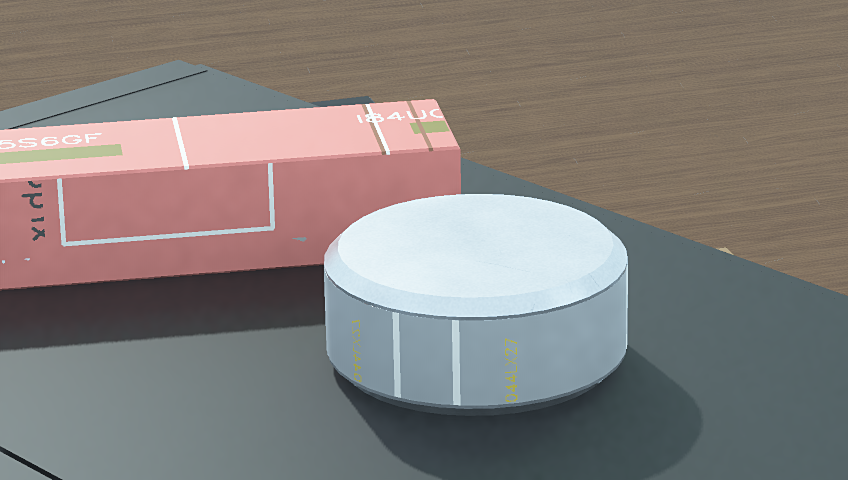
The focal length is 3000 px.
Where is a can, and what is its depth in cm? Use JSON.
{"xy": [476, 304], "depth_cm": 80.3}
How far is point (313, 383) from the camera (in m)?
0.839
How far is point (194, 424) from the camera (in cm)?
81.5
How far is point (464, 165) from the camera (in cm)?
99.7
